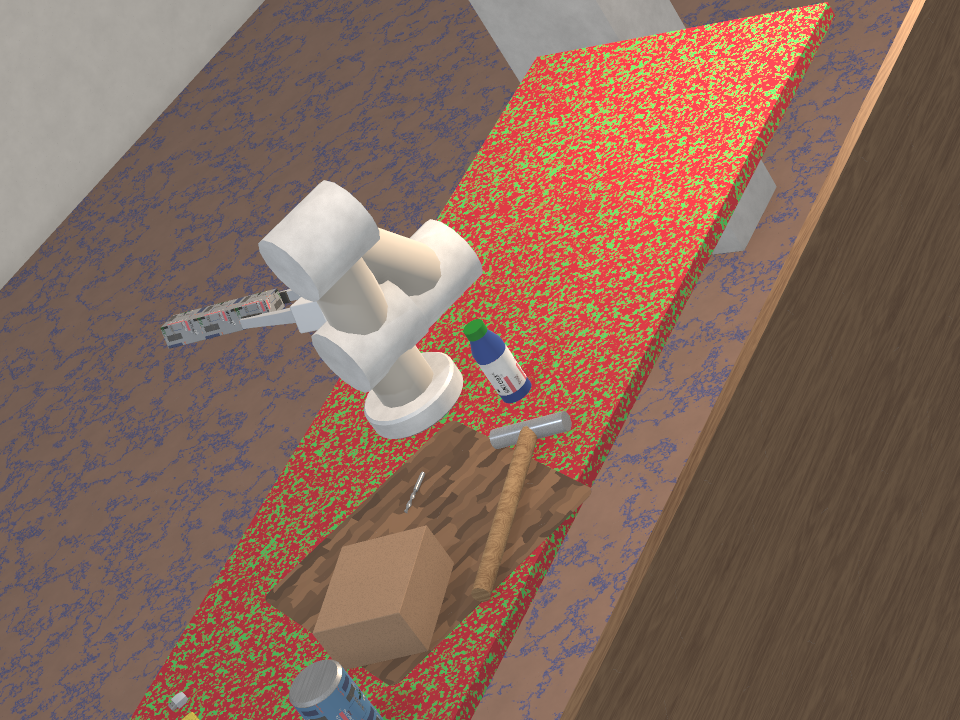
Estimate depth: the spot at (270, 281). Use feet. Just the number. 19.7
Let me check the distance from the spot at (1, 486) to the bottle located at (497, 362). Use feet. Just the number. 8.6
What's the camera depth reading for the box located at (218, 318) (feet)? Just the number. 12.9
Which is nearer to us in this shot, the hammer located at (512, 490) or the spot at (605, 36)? hammer located at (512, 490)
